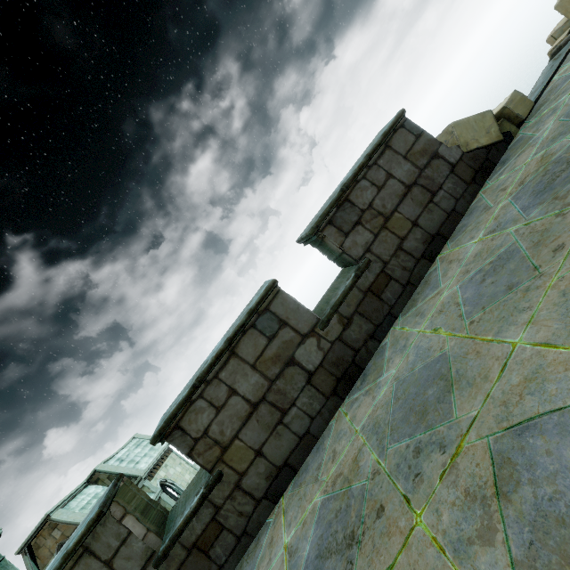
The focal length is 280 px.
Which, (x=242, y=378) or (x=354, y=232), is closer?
(x=242, y=378)

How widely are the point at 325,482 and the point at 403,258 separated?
2.80m

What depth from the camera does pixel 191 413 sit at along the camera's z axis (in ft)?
11.1

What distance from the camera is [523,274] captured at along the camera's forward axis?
2.17m

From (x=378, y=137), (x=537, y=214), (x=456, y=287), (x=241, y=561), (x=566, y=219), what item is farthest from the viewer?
(x=378, y=137)

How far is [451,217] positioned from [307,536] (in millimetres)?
4103

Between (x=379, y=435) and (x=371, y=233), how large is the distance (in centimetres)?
250

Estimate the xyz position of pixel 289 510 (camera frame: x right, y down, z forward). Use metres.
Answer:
(0.05, 2.34, 2.96)

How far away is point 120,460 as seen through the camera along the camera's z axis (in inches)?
837

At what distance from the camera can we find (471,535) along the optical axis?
132 centimetres

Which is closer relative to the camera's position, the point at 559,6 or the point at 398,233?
the point at 398,233

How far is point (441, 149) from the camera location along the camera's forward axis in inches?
165

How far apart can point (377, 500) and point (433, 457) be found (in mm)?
536

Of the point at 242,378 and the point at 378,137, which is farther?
the point at 378,137

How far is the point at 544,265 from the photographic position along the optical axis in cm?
203

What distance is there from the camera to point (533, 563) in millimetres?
1077

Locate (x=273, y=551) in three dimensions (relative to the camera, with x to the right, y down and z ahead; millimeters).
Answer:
(-106, 2543, 2717)

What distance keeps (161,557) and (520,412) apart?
383cm

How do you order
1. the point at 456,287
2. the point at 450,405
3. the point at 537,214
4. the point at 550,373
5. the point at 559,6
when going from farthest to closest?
1. the point at 559,6
2. the point at 456,287
3. the point at 537,214
4. the point at 450,405
5. the point at 550,373

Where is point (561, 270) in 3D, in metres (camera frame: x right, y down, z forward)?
(1.81, -0.10, 1.87)

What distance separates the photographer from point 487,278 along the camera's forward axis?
100 inches

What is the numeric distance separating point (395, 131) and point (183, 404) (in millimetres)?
4704

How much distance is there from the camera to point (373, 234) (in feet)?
12.8
